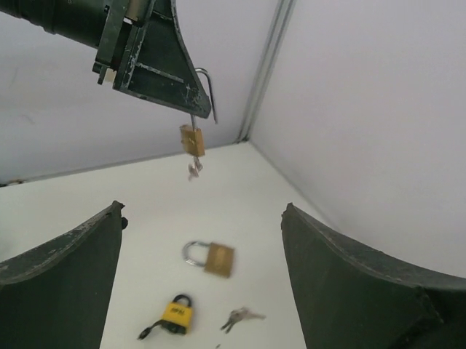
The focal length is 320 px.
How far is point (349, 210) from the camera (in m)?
0.744
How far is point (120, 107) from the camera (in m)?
0.756
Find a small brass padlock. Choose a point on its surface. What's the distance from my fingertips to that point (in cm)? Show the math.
Where the fingertips would meet: at (203, 210), depth ≈ 14.9 cm
Small brass padlock: at (218, 265), depth ≈ 60.3 cm
Ahead = object depth − fingertip depth = 60.3 − 14.9 = 45.4 cm
Right of the fingertips ≈ 2.4 cm
Down from the fingertips ≈ 15.8 cm
Distance = √(ahead² + right² + down²) = √(45.4² + 2.4² + 15.8²) = 48.1 cm
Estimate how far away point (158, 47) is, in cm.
24.2
